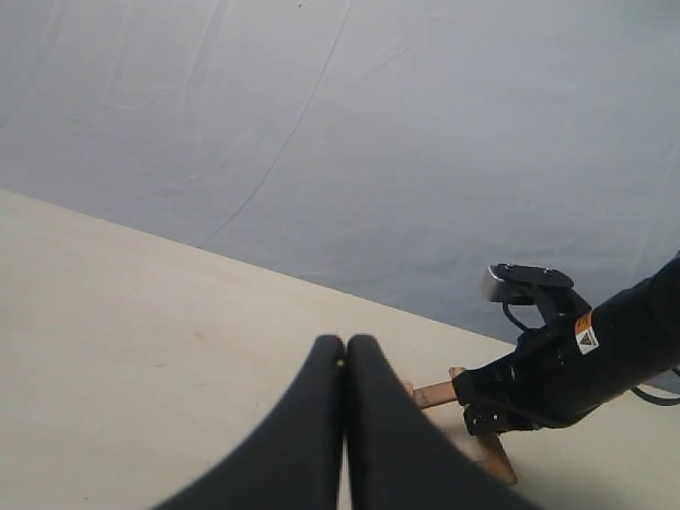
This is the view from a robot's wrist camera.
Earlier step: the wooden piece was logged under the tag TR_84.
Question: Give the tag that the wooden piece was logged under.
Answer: TR_84

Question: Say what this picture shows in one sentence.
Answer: A black robot arm reaches in from the right toward wooden pieces on a pale tabletop, with a dark gripper in the foreground.

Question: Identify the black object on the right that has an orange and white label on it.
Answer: A robot arm with a gripper

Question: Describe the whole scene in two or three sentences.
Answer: A pale, light-coloured tabletop stretches across the view with a greyish-white sheet hanging behind it. On the right, a black robot arm with a warning label is at some brown wooden pieces. The dark, blurry gripper of the camera's own arm rises from the bottom centre and partly blocks the view.

Question: Looking at this photo, what's the depth of the sticks seen at [436, 395]? Write numbers in words.
Answer: forty-nine centimetres

